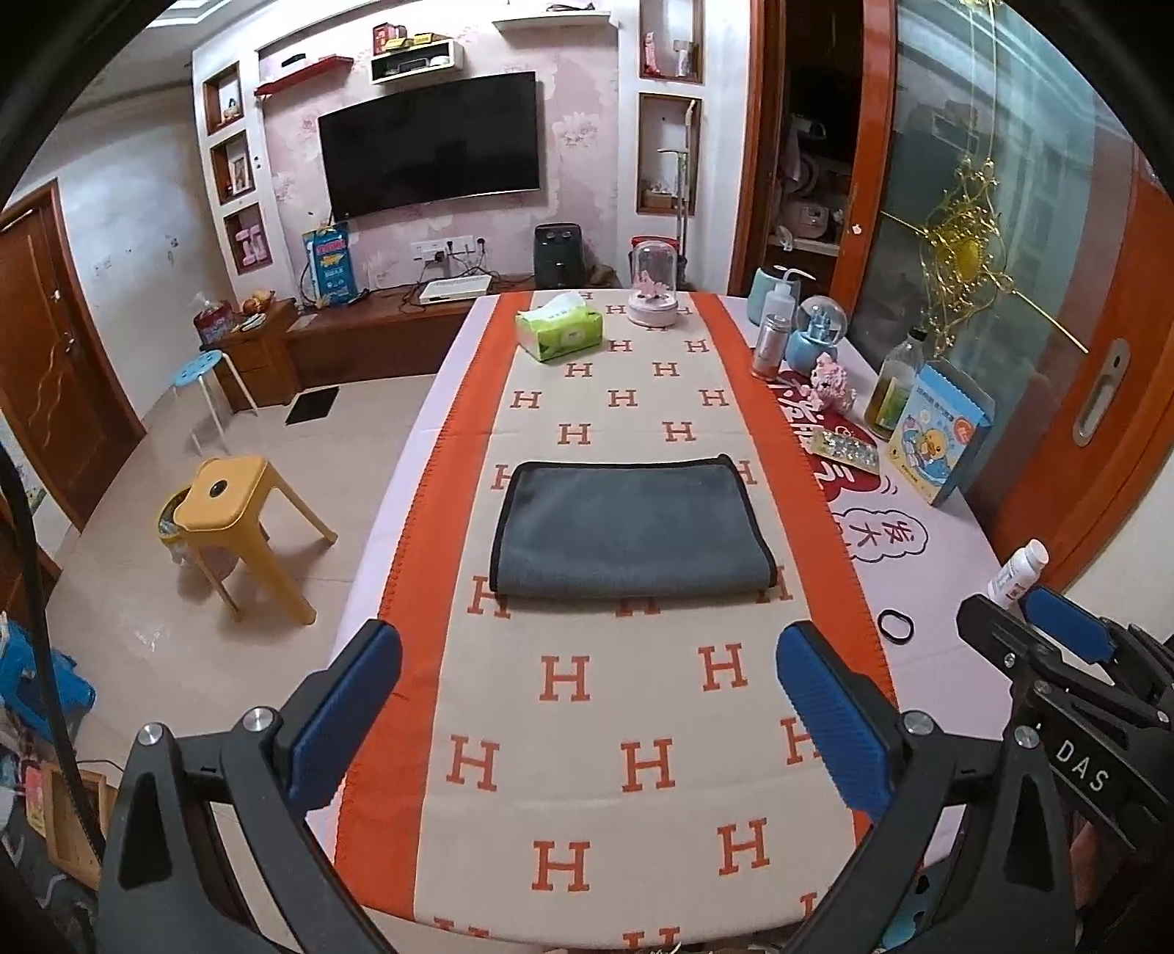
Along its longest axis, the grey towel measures 0.298 m.
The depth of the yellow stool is 0.926 m.
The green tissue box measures 0.158 m across.
